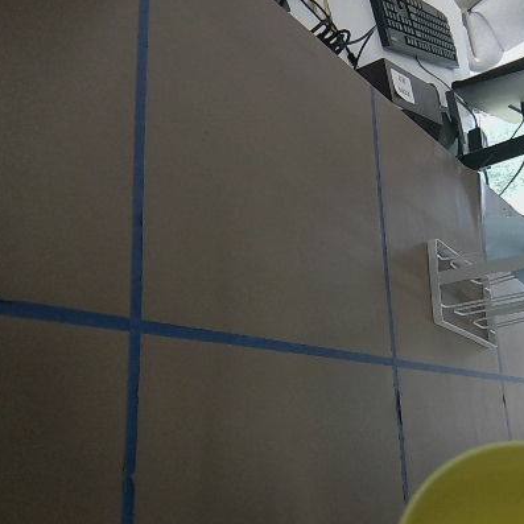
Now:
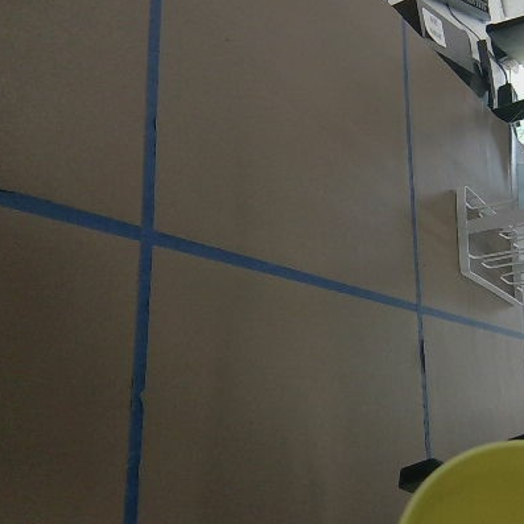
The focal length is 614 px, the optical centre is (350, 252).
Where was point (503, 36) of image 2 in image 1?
[469, 91]
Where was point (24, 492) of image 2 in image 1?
out of view
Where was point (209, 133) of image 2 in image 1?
[190, 222]
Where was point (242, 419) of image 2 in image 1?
[226, 489]
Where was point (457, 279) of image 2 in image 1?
[431, 329]
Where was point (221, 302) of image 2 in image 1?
[204, 380]
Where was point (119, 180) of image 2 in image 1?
[109, 277]
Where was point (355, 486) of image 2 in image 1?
out of view
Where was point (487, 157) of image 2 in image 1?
[457, 207]
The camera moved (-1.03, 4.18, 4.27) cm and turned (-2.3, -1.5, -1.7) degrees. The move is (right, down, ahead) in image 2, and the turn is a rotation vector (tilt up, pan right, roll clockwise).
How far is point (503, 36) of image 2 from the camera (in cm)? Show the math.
Match in image 1: (469, 91)
Lens distortion: small
With the camera's turn undone = (469, 91) rotated by (2.3, 1.5, 1.7) degrees = (492, 67)
Shift in y = 67 - 36 = 31 px
Pixels from centre = 67 - 252 = -185 px
Depth = (focal length * move down - pixels from centre * move ahead) / shift = (614 * 4.18 - (-185) * 4.27) / 31 = (2566.52 - (-789.95)) / 31 = 3356.47 / 31 = 108.3 cm
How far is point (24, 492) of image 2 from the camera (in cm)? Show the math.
Match in image 1: out of view, so can't triangulate
Depth by eye ≈ 31.2 cm
